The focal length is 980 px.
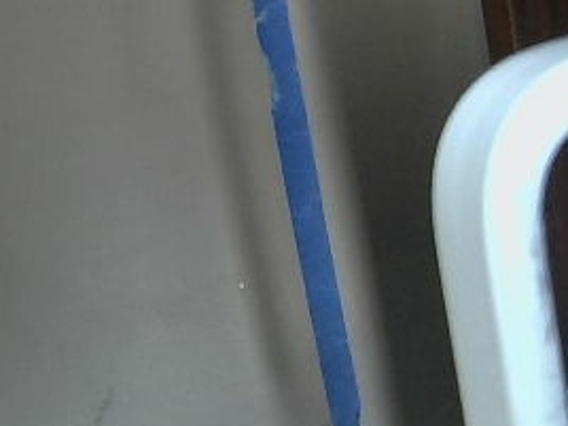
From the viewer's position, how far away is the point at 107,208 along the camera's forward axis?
256 mm

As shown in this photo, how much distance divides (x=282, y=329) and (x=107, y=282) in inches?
2.10

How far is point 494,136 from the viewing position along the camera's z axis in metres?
0.156

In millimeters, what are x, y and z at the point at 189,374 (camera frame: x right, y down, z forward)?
(-26, 44, 272)

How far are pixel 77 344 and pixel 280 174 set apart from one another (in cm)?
7.2

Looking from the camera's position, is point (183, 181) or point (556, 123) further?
point (183, 181)

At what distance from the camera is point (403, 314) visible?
296 mm

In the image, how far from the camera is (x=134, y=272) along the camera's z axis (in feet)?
0.858

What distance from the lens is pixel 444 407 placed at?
0.307 meters

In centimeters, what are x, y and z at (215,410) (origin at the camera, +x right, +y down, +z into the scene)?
(-1.9, 5.5, 27.7)

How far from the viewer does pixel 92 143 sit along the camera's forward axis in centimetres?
25.1

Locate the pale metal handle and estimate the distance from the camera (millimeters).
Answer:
(513, 346), 155 millimeters

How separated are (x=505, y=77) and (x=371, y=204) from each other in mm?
124

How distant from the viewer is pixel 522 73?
16.3 cm

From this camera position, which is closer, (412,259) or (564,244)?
(564,244)

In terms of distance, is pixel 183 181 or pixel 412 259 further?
pixel 412 259

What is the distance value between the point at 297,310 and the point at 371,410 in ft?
0.130

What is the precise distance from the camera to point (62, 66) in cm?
24.5
